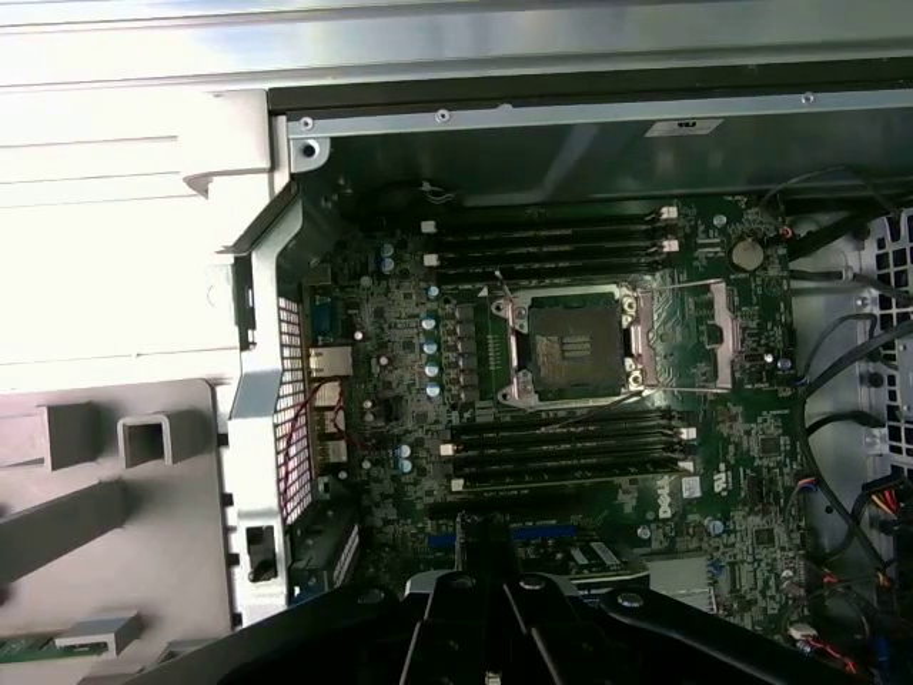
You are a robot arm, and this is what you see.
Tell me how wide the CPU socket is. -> About 79 mm.
